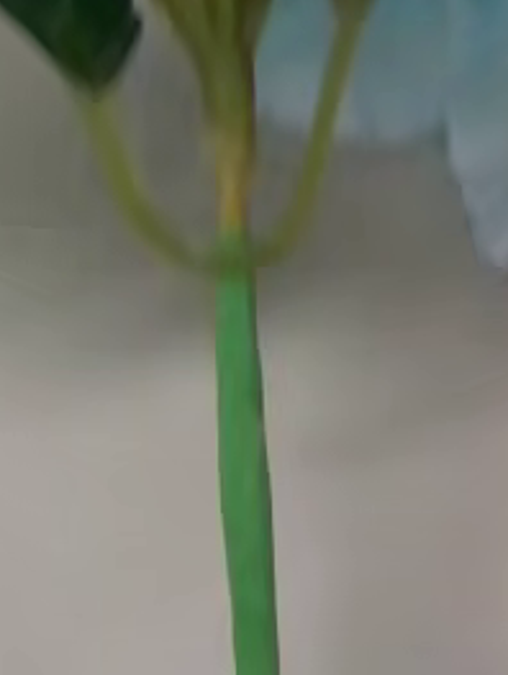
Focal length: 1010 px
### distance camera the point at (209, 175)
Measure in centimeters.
around 14.3 cm

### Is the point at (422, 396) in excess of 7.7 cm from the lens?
yes

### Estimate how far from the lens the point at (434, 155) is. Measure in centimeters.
around 14.4 cm

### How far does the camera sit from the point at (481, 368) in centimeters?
around 14.0 cm

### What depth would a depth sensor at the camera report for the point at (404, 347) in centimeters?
around 14.0 cm

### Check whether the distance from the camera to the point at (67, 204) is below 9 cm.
no

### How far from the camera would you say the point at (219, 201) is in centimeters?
around 13.9 cm

